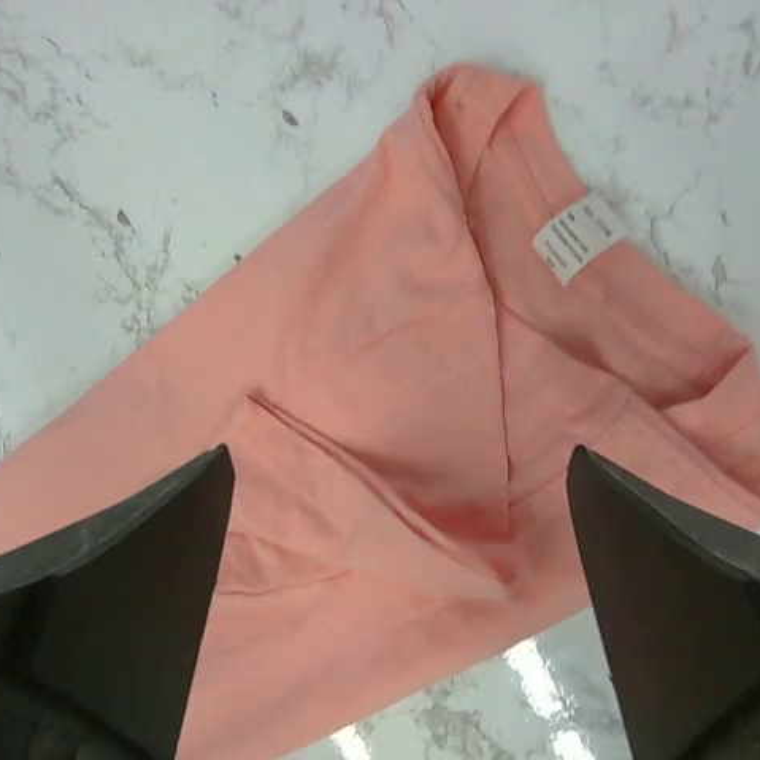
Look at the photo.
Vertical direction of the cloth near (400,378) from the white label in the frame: down
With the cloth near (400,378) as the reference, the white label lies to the right in the picture.
